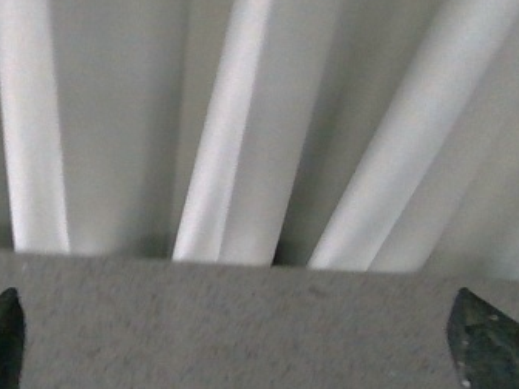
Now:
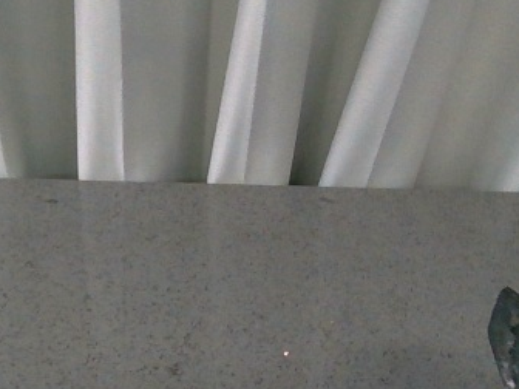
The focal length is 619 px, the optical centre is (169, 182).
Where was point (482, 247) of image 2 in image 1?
hidden
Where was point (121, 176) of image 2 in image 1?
[66, 252]
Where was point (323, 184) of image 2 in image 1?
[315, 266]
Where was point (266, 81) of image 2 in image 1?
[249, 162]
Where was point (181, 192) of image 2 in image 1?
[138, 276]
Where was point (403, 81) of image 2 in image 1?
[427, 165]
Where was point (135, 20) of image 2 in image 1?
[76, 83]
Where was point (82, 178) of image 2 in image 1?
[18, 252]
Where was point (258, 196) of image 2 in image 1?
[234, 285]
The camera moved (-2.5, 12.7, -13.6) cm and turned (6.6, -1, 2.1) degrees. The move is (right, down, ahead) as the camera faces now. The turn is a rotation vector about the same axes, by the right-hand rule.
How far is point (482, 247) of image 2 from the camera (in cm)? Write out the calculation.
Same point in image 1: hidden, so can't triangulate
Estimated depth: about 56.9 cm
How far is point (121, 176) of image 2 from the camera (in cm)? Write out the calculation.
Same point in image 1: (66, 252)
Lens distortion: small
Corrected for the turn = (66, 252) rotated by (-6.6, 1, -2.1) degrees = (79, 329)
Shift in y = 329 - 176 = 153 px
Pixels from centre = 329 - 182 = 147 px
Depth = (focal length * move down - pixels from centre * move ahead) / shift = (619 * 12.7 - 147 * (-13.6)) / 153 = (7861.3 - (-1999.2)) / 153 = 9860.5 / 153 = 64.4 cm
